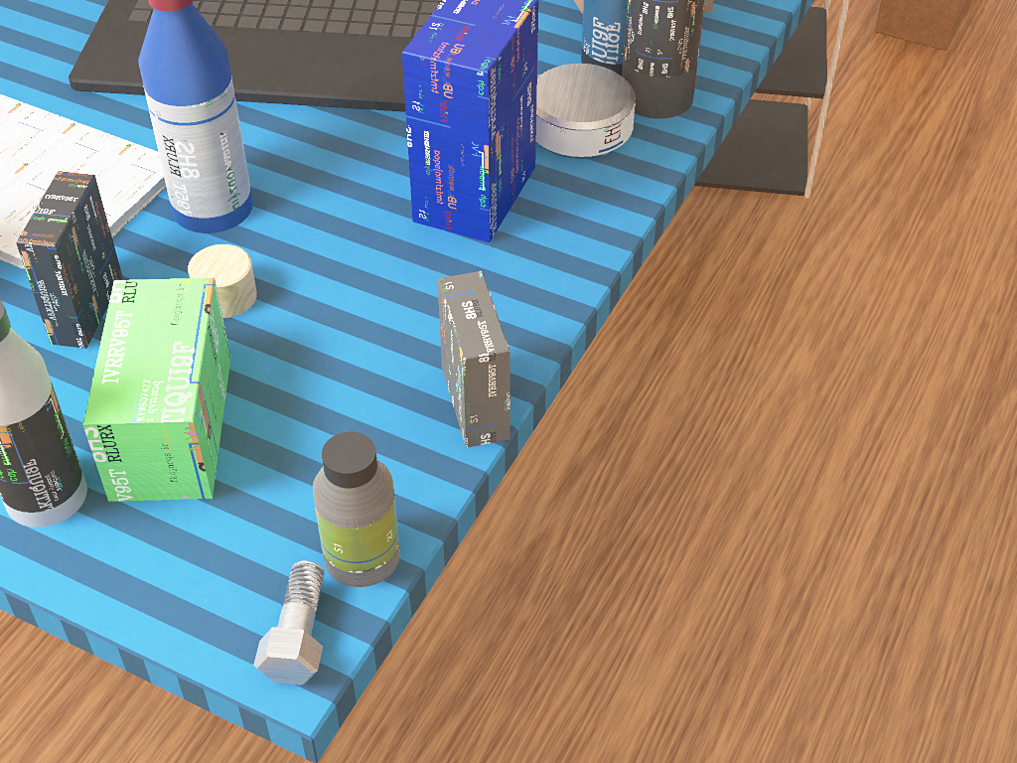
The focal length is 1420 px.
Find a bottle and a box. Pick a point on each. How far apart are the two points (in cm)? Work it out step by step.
Bottle: pixel (356, 512), depth ≈ 79.1 cm
Box: pixel (475, 359), depth ≈ 85.5 cm
Offset in the image plane ≈ 10.8 cm
Depth offset = 85.5 - 79.1 = 6.4 cm
Straight-line distance = sqrt(offset in the image plane^2 + depth offset^2) = sqrt(10.8^2 + 6.4^2) = 12.6 cm
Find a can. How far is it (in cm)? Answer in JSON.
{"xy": [583, 110], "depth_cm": 109.8}
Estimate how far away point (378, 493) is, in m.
0.795
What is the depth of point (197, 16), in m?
0.949
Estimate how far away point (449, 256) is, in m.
1.037
